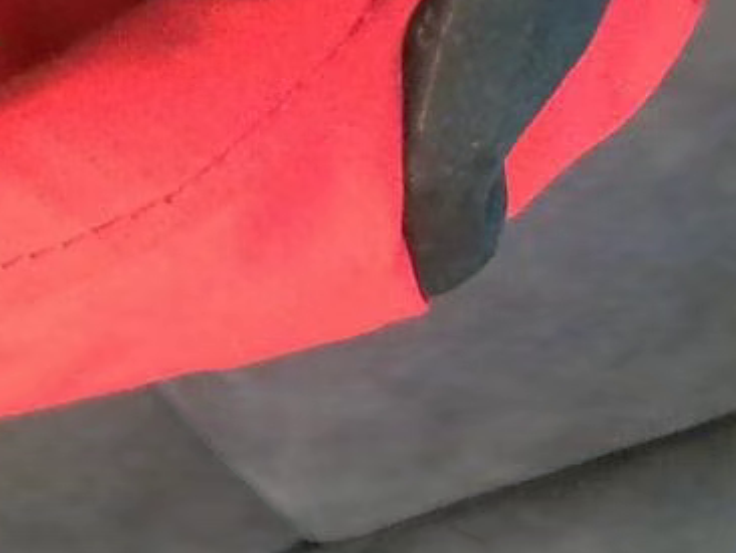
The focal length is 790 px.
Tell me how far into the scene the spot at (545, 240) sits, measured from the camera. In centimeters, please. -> 42
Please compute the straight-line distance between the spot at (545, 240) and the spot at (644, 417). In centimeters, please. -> 20
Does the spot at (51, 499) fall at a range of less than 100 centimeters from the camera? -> Yes
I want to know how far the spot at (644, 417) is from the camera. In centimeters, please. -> 57
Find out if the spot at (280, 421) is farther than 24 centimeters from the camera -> Yes
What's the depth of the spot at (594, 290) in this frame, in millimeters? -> 457
